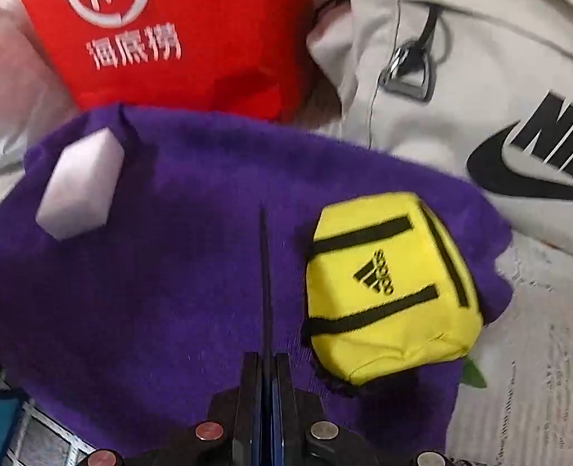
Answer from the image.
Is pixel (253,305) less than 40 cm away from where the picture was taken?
Yes.
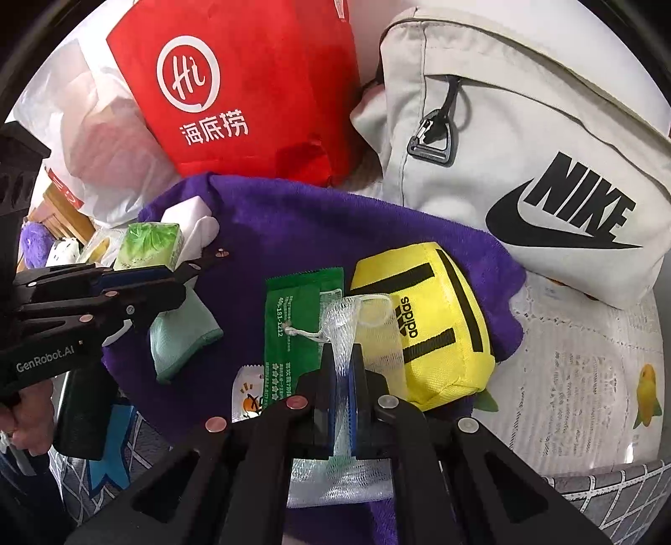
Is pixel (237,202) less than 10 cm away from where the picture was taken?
No.
